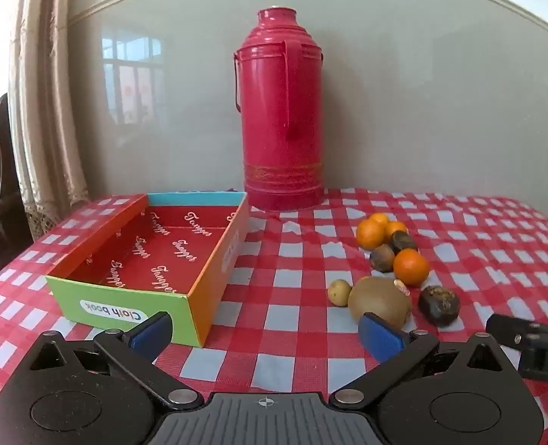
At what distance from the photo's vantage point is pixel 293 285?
29.2cm

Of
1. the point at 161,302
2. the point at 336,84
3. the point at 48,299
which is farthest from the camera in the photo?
the point at 336,84

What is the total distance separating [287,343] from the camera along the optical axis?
0.714ft

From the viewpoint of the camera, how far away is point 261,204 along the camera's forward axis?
1.580 ft

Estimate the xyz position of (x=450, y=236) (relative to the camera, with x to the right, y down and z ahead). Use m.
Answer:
(0.273, 0.016, 0.378)

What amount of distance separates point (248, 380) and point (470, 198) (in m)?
0.614

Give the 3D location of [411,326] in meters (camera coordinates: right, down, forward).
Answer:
(0.124, 0.090, 0.221)

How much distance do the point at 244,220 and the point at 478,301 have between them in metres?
0.302

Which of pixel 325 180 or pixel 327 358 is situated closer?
pixel 327 358

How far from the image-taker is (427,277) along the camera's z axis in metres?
0.269

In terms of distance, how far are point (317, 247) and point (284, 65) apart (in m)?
0.271

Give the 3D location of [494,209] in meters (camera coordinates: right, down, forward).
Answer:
(0.474, -0.039, 0.476)

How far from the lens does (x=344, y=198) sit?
1.727 ft

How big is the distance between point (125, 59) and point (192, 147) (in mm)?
292

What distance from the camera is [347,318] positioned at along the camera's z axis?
9.50 inches

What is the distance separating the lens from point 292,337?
0.737ft

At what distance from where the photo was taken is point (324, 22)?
18.47 inches

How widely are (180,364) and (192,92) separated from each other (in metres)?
0.545

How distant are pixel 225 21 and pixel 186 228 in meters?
0.445

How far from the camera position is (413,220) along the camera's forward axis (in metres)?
0.428

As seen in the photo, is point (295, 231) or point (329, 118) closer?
point (295, 231)

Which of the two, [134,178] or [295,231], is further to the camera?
[134,178]

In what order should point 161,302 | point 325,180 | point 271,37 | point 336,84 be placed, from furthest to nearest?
1. point 325,180
2. point 336,84
3. point 271,37
4. point 161,302
